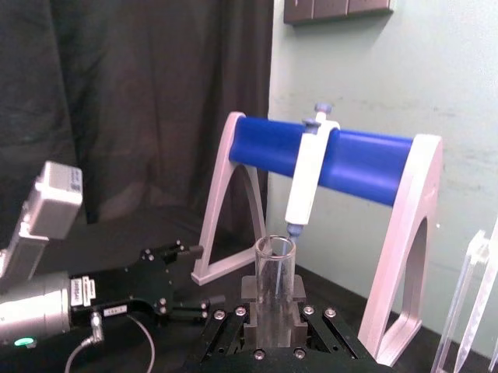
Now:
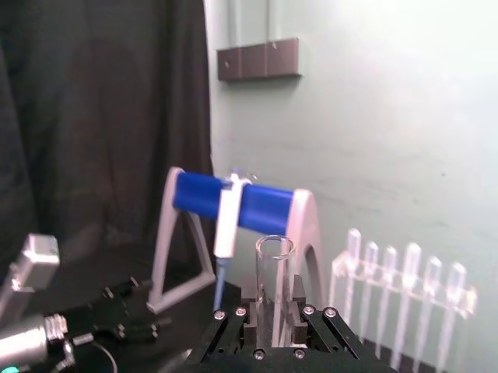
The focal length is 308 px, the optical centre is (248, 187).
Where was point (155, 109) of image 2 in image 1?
[209, 54]
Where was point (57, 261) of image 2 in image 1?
[80, 202]
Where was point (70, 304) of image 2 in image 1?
[103, 265]
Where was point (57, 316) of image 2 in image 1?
[85, 279]
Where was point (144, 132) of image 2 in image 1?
[195, 81]
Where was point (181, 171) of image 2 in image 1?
[243, 116]
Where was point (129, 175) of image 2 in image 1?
[177, 129]
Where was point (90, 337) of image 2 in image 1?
[124, 308]
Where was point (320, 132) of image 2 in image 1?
[411, 86]
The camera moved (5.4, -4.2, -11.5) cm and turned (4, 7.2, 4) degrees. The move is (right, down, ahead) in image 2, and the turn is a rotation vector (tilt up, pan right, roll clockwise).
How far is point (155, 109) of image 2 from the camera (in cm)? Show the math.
Match in image 1: (209, 54)
Lens distortion: small
With the camera's turn undone = (209, 54) rotated by (-4, -7.2, -4) degrees = (162, 80)
Disparity in y = 80 - 109 = -29 px
Pixels from centre = 80 - 187 = -107 px
Depth = (focal length * move down - pixels from centre * move ahead) / disparity = (308 * (-4.2) - (-107) * (-11.5)) / (-29) = (-1293.6 - 1230.5) / (-29) = -2524.1 / (-29) = 87.0 cm
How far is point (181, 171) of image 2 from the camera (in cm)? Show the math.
Match in image 1: (243, 116)
Lens distortion: small
With the camera's turn undone = (243, 116) rotated by (-4, -7.2, -4) degrees = (200, 140)
Disparity in y = 140 - 171 = -31 px
Pixels from centre = 140 - 187 = -47 px
Depth = (focal length * move down - pixels from centre * move ahead) / disparity = (308 * (-4.2) - (-47) * (-11.5)) / (-31) = (-1293.6 - 540.5) / (-31) = -1834.1 / (-31) = 59.2 cm
